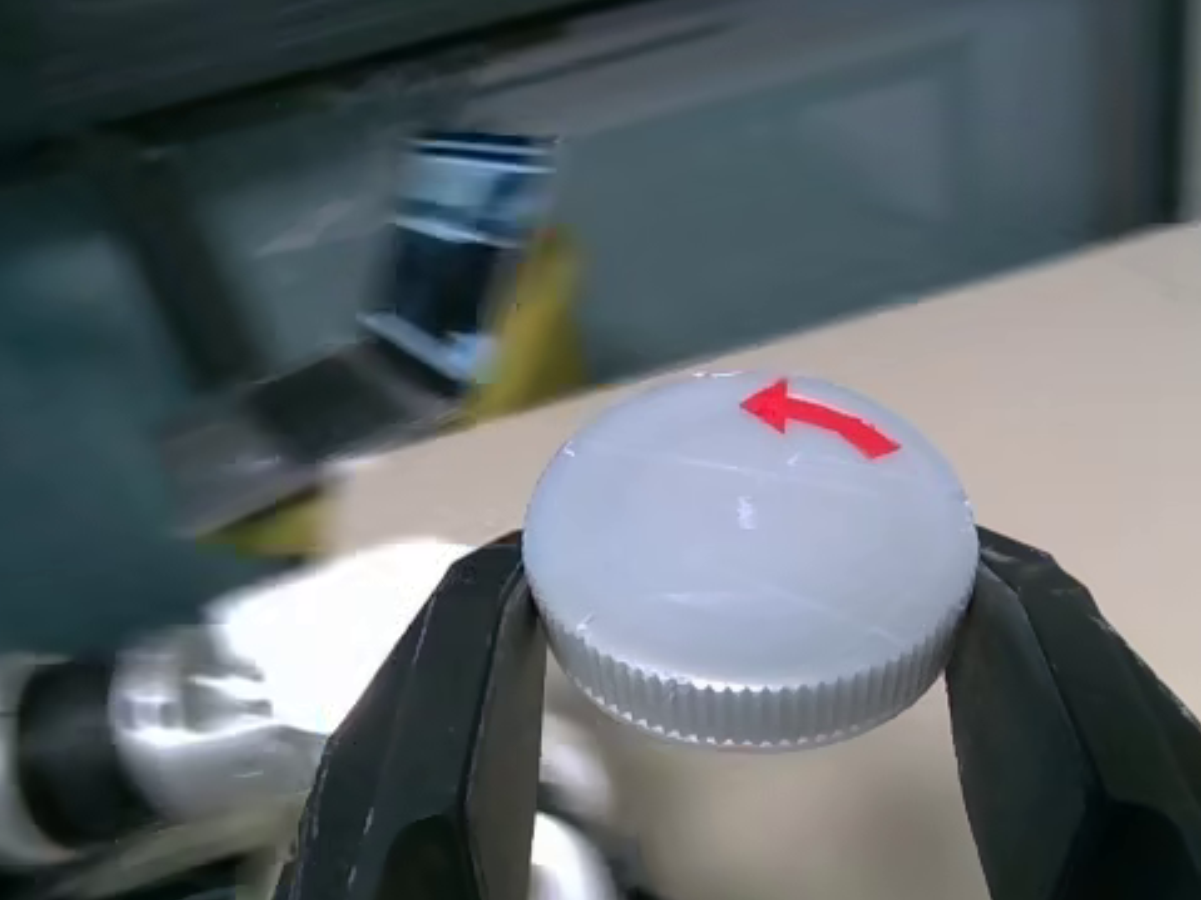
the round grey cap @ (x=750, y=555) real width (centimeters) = 5.1
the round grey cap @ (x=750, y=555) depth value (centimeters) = 10.9
